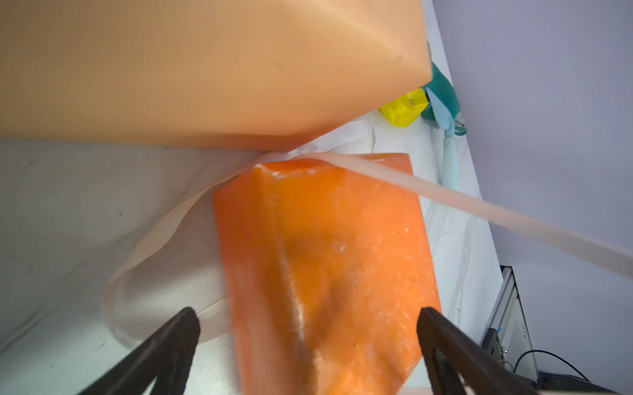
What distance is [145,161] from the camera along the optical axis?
13.7cm

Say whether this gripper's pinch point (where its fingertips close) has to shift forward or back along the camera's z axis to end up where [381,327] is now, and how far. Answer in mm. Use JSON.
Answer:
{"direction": "forward", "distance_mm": 31}

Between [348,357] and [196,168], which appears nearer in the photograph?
[348,357]

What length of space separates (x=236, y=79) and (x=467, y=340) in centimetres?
11.7

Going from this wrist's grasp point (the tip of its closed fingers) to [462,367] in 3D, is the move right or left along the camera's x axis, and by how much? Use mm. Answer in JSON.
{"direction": "right", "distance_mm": 49}

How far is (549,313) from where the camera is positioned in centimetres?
53.6

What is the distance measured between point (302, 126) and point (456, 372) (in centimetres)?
12.9

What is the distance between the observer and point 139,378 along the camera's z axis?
2.37 inches

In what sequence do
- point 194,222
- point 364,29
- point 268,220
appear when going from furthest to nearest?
1. point 194,222
2. point 268,220
3. point 364,29

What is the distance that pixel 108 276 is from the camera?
12.0cm

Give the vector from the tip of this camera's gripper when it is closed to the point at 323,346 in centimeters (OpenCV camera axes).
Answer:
(0.5, 1.4, 0.6)

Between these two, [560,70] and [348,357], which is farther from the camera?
[560,70]

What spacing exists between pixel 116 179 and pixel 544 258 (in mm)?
775

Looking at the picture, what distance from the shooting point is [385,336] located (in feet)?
0.416

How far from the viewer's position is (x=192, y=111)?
9.7cm

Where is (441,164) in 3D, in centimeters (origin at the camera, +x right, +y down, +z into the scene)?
(23.6, -5.2, 40.2)

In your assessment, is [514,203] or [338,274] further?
[514,203]

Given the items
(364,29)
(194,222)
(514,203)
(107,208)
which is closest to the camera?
(364,29)

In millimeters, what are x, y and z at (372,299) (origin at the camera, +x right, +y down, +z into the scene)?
(34, 55, 125)

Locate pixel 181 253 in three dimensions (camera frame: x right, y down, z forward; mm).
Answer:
(-83, 35, 142)

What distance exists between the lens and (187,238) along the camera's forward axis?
0.145 metres

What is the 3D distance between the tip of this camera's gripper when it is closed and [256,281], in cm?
3.5

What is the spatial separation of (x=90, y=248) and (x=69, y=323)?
0.034 m

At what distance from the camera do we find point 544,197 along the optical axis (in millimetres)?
488

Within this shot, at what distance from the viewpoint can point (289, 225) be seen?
0.330 feet

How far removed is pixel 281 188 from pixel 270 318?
0.193 ft

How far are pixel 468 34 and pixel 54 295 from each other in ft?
2.446
